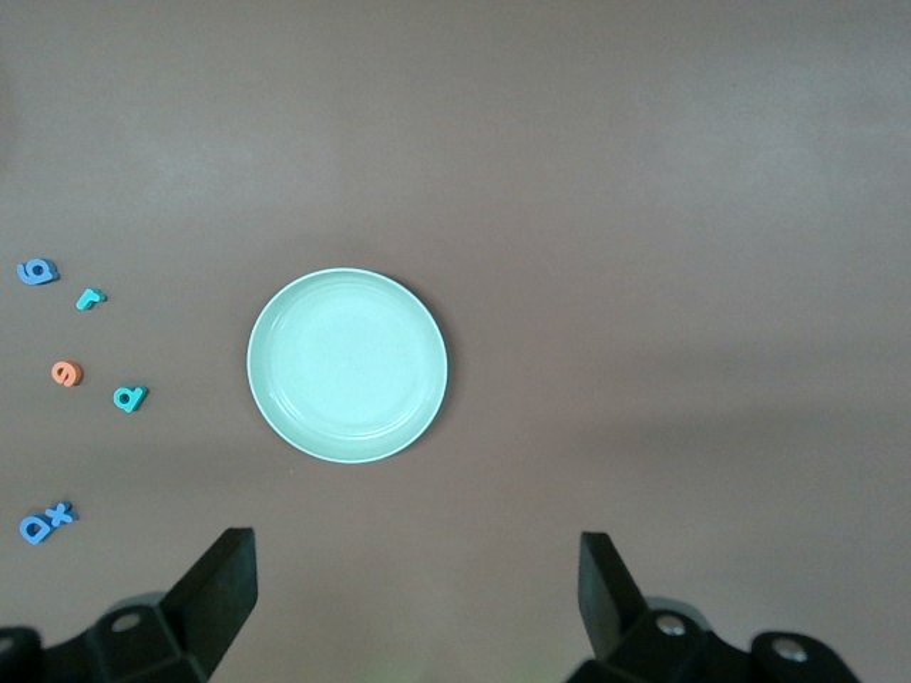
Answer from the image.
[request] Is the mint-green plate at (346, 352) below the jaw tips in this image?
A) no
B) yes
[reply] A
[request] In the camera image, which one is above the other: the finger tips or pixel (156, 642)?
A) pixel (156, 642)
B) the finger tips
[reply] B
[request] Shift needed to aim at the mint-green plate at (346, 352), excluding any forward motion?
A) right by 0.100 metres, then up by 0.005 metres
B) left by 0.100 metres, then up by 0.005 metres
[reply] B
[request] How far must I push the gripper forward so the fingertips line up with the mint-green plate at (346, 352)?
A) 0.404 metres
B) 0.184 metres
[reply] A
